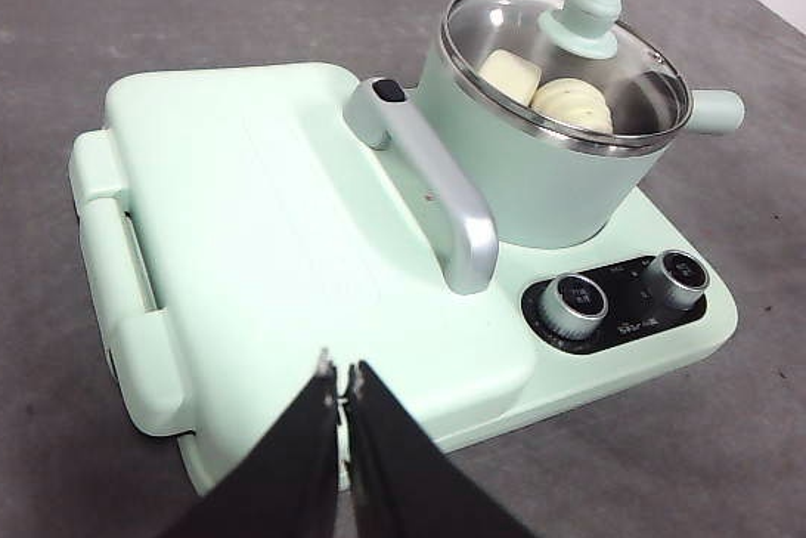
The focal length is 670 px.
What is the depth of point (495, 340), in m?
0.32
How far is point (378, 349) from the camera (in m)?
0.30
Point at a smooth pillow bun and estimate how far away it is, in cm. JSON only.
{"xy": [507, 73], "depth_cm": 43.3}
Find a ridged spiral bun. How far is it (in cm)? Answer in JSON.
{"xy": [573, 107], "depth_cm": 41.2}
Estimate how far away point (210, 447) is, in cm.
27.1
